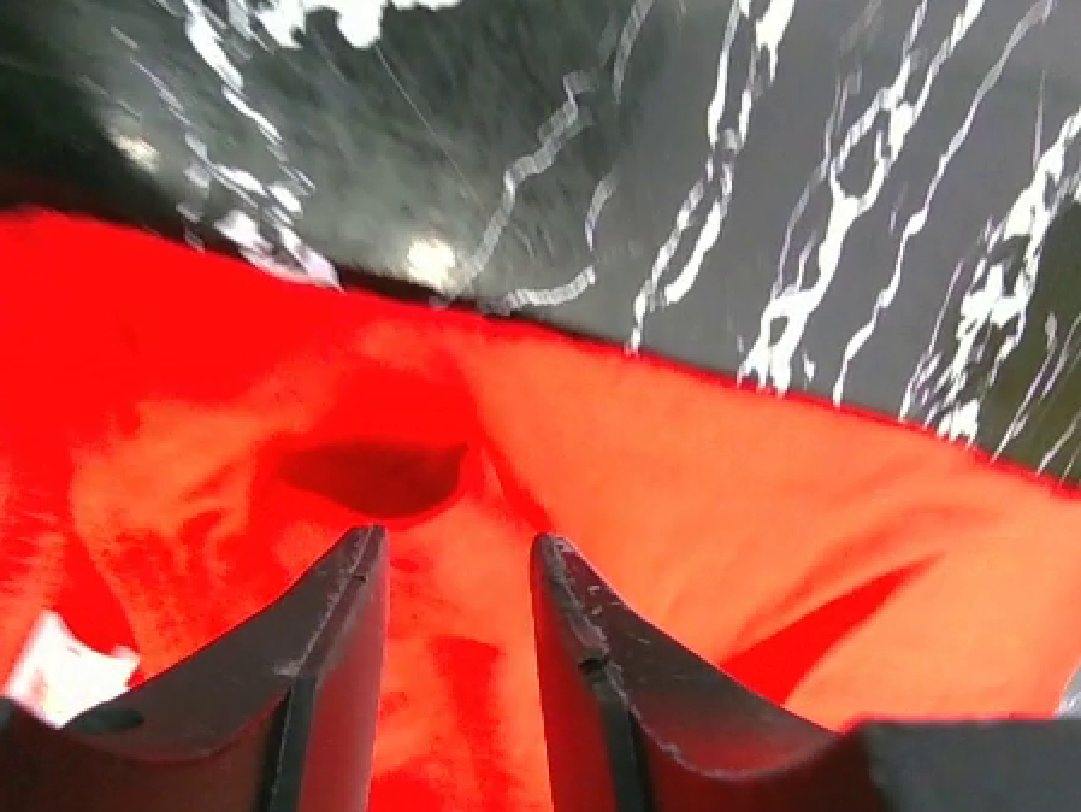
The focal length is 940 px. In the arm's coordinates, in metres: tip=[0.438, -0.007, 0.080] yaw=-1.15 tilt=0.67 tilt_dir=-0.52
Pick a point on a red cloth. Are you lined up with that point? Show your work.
Red cloth: pixel (169, 420)
Going straight down, the gripper lands at: (310, 412)
Gap right in the picture: about -0.028 m
Gap up in the picture: about 0.005 m
Picture right, in the arm's axes = (cos(yaw), sin(yaw)) = (cos(-1.15), sin(-1.15)) = (0.408, -0.913)
Picture up, in the arm's axes = (-sin(yaw), cos(yaw)) = (0.913, 0.408)
Move = gap right * picture right + gap up * picture up = -0.028 * (0.408, -0.913) + 0.005 * (0.913, 0.408) = (-0.007, 0.028) m
New position = tip + move = (0.438, -0.007) + (-0.007, 0.028) = (0.431, 0.021) m
Length of the move = sqrt((-0.007)^2 + 0.028^2) = 0.029 m
Lined up (within 0.02 m)? 0.029 >= 0.02, so no
